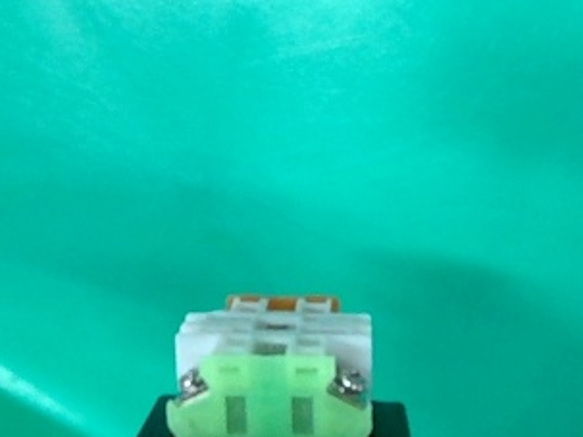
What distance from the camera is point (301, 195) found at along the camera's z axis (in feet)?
0.719

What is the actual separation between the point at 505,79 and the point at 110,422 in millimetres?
175

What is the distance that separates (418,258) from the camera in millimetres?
215

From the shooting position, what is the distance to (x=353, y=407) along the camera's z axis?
0.132 m

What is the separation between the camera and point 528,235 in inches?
8.06

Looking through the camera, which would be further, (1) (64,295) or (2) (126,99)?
(1) (64,295)

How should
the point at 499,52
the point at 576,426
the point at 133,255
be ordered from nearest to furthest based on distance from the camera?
the point at 499,52 < the point at 576,426 < the point at 133,255

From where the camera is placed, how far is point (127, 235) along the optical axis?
239 millimetres

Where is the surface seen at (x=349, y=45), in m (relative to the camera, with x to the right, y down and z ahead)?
(0.016, -0.048, 0.202)

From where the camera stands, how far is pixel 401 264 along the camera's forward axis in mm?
217

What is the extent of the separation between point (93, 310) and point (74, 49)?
3.37 inches

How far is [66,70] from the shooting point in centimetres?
22.7

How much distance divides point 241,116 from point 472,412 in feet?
0.370

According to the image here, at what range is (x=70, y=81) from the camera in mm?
228

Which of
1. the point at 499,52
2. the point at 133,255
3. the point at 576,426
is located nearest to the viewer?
the point at 499,52

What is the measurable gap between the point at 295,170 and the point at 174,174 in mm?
38

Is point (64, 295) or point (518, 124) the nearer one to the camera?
point (518, 124)

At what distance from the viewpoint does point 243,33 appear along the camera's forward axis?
209 mm

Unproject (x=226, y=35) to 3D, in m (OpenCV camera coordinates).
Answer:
(-0.018, -0.052, 0.211)

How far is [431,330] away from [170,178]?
0.298ft

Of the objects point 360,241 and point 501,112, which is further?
point 360,241

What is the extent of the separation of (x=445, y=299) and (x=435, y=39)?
0.075m

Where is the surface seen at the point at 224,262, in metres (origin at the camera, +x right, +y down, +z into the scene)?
(-0.021, 0.013, 0.233)
